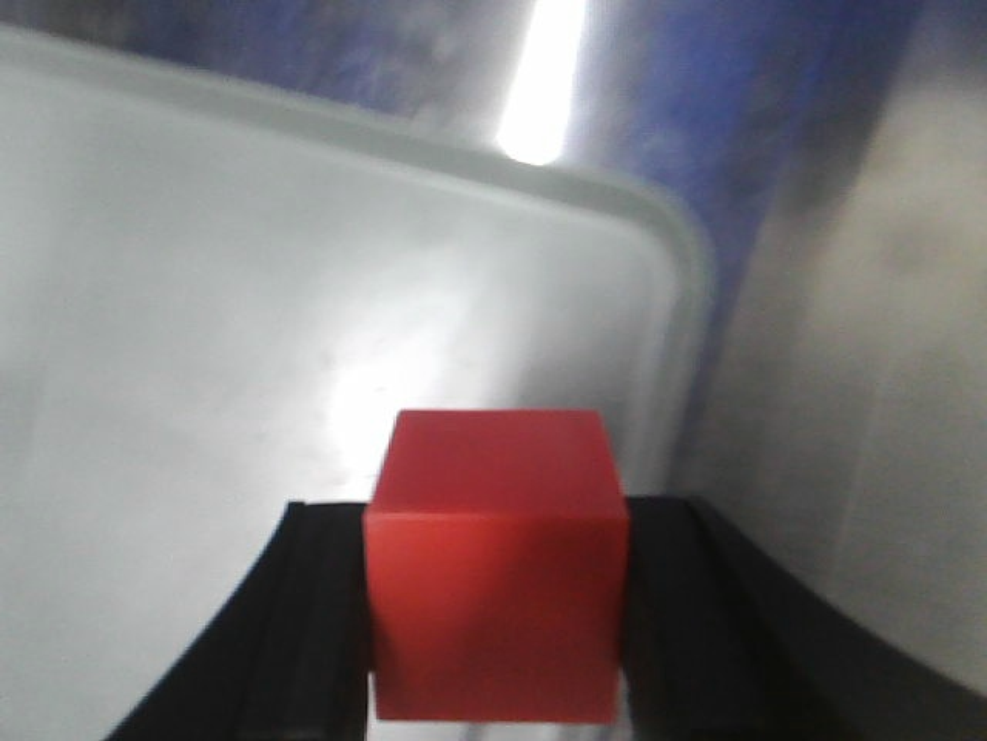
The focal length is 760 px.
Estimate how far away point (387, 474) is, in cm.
11.1
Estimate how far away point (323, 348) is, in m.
0.262
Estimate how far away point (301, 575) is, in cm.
9.6
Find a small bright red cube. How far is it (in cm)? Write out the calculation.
Location: (495, 521)
Endpoints: (367, 566), (625, 566)
Span in the image = 625 - 367 = 258 px
Actual span ≈ 3.4 cm
Depth = focal length × actual span / span in the image = 760 × 3.4 / 258 = 10.0 cm
